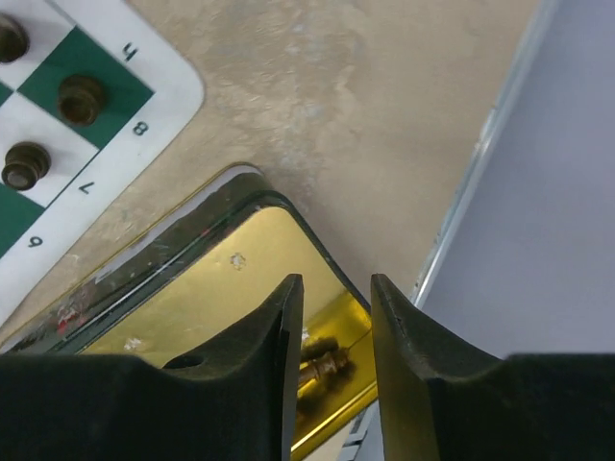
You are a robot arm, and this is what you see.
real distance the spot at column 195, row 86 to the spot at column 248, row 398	0.175 meters
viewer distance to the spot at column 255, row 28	0.201 meters
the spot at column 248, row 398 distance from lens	0.059 meters
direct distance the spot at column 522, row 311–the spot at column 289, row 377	0.257 meters
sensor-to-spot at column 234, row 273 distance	0.254 meters
